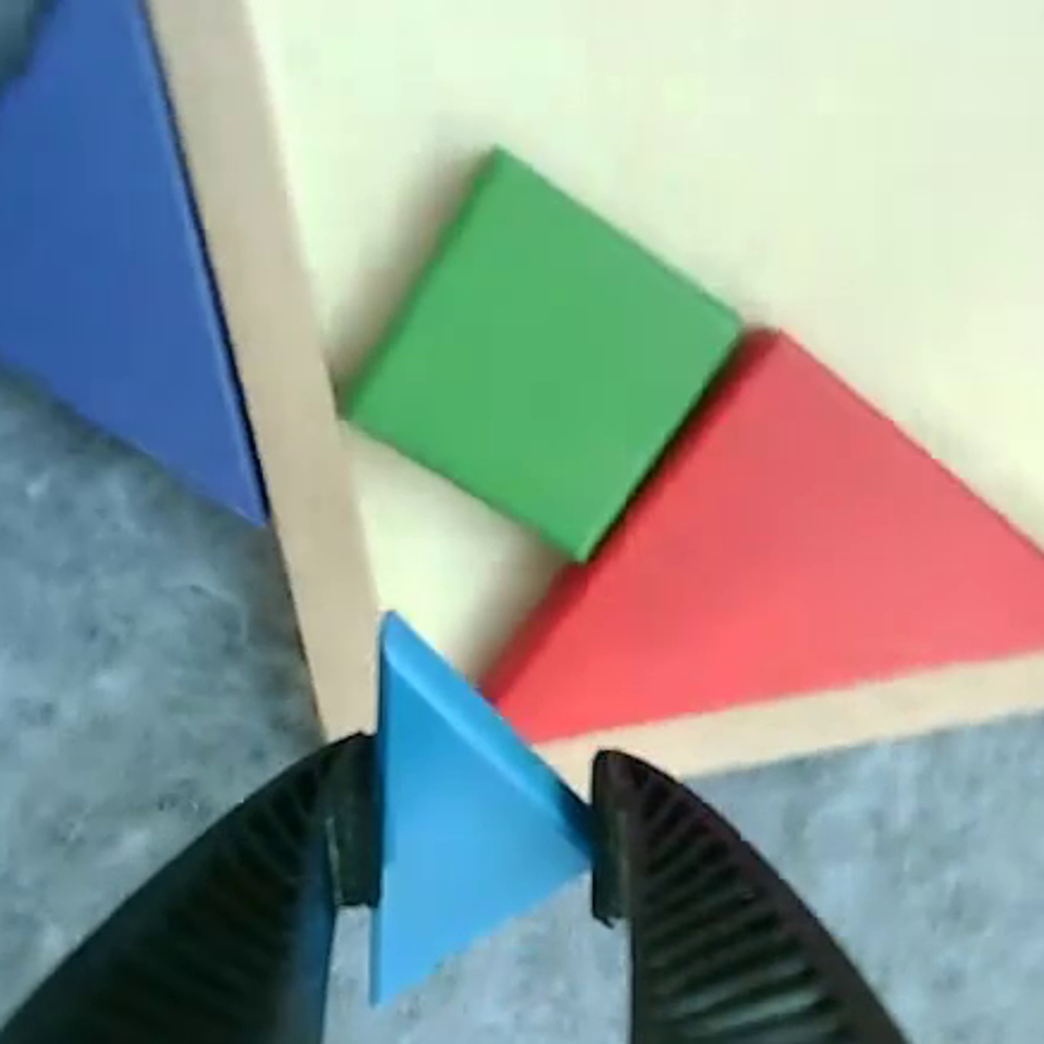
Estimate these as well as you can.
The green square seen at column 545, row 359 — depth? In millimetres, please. Maybe 129 mm.
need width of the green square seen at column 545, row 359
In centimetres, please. Close to 4 cm.
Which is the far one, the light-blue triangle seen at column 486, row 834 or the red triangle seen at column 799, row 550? The red triangle, it's more distant.
